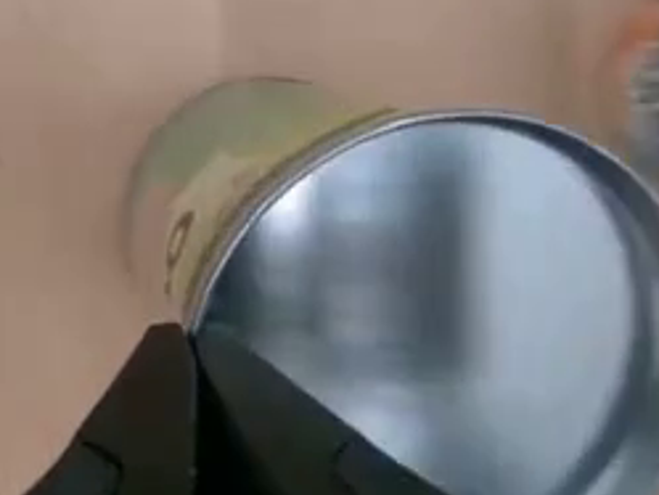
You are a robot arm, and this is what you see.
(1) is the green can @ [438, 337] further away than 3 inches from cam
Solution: Yep
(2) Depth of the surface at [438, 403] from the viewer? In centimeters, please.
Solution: Approx. 14.6 centimeters
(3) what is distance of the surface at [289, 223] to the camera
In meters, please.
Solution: Approx. 0.133 meters
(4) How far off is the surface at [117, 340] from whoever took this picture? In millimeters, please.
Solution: Approx. 239 millimeters
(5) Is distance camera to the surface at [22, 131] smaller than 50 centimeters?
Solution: Yep
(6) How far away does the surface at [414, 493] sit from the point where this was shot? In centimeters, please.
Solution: Approx. 6.6 centimeters
